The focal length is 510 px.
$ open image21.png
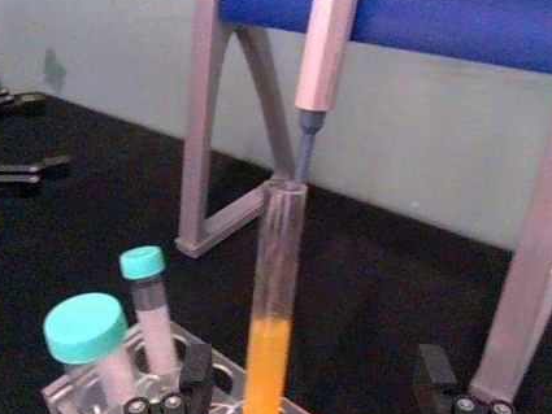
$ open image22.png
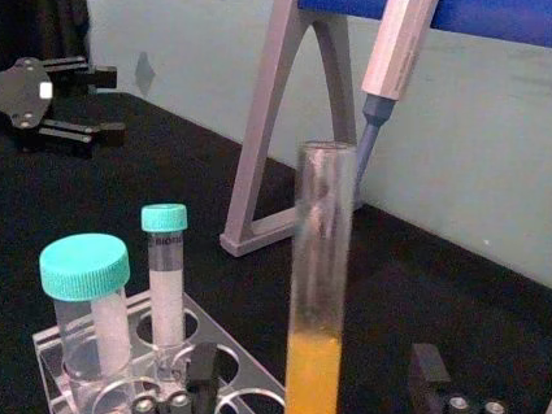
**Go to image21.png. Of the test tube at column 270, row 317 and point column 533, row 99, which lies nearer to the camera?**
The test tube at column 270, row 317.

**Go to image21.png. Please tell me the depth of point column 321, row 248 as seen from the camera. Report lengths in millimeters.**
About 482 millimetres.

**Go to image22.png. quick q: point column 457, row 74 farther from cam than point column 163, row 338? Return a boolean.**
True

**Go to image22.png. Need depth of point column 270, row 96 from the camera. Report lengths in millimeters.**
About 401 millimetres.

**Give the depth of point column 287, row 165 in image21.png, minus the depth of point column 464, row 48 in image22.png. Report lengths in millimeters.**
129 millimetres.

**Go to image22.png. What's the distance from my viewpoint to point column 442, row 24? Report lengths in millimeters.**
About 296 millimetres.

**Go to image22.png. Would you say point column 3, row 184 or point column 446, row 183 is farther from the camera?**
Point column 3, row 184.

